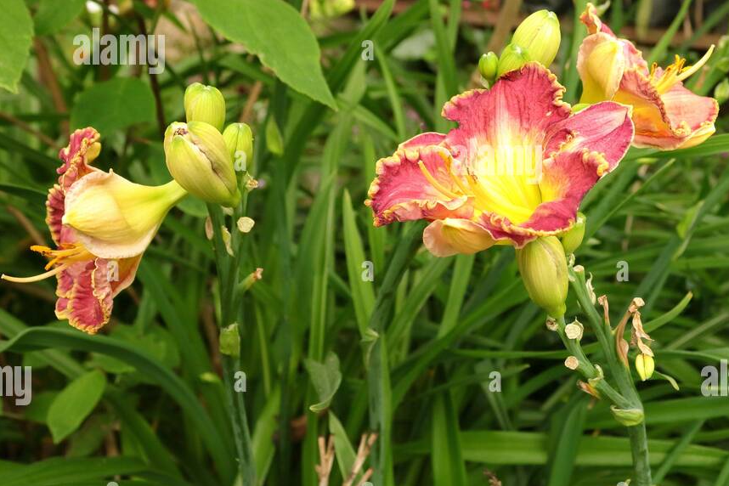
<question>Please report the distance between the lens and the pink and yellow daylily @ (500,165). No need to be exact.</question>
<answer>~21 inches</answer>
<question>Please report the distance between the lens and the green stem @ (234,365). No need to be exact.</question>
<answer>~24 inches</answer>
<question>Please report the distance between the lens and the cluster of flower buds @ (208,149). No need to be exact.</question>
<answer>~20 inches</answer>
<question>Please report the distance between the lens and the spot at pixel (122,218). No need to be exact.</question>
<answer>~21 inches</answer>
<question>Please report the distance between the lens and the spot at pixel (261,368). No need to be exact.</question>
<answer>~33 inches</answer>
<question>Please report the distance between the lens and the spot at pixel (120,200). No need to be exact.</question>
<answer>~21 inches</answer>
